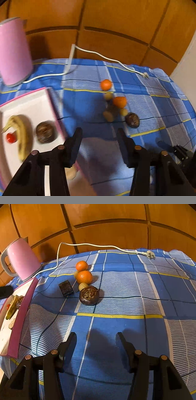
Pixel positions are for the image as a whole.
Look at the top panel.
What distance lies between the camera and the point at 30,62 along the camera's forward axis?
0.851 ft

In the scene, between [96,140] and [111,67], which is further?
[111,67]

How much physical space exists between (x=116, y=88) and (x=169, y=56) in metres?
0.540

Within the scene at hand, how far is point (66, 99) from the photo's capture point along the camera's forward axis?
9.75 inches

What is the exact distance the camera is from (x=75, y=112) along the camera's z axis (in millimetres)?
230

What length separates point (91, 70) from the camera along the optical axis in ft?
1.197

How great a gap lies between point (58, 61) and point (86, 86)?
19.9 cm

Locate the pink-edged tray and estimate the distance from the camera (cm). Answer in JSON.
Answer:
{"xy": [24, 104], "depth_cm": 20.2}

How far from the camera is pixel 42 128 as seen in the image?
0.153 metres

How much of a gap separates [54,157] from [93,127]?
0.161 m

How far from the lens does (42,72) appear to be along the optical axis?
30.0cm

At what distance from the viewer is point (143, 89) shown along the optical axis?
36.8 cm

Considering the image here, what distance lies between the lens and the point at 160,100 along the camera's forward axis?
0.354 metres

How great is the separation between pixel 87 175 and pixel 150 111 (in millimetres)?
290

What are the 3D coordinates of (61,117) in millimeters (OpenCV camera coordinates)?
(-82, 42, 195)

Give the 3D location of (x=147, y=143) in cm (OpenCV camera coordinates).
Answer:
(13.9, 12.5, 21.0)

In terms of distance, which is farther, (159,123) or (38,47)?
(38,47)

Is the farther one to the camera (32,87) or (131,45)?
(131,45)
